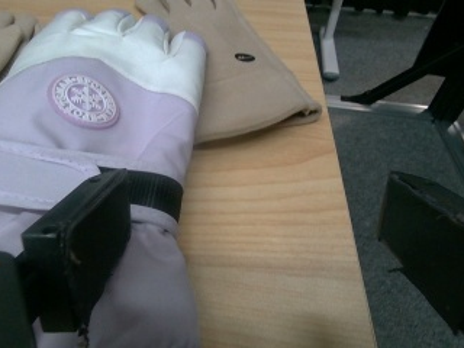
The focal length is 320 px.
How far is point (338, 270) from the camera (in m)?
0.13
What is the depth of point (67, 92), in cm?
13.7
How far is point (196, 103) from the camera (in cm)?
16.0
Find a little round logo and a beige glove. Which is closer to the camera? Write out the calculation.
Little round logo: pixel (83, 103), depth: about 13.8 cm
Beige glove: pixel (255, 97), depth: about 19.1 cm
Depths: 13.8 < 19.1
Closer to the camera: little round logo
